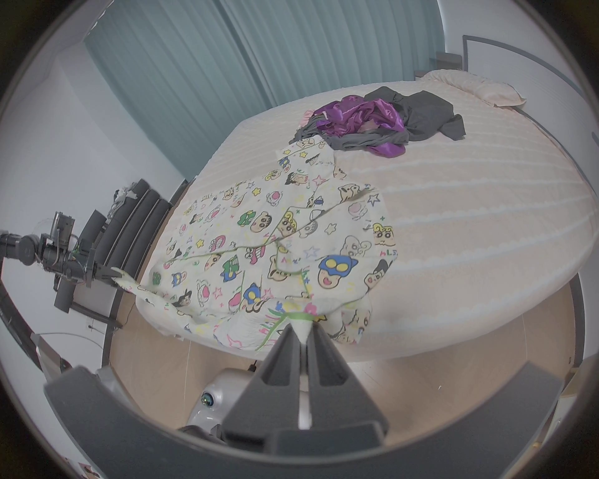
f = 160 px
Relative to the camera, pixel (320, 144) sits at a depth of 0.396m.
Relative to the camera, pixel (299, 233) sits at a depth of 0.284m.
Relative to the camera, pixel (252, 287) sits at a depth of 0.250m.
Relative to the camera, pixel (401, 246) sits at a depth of 0.216m.
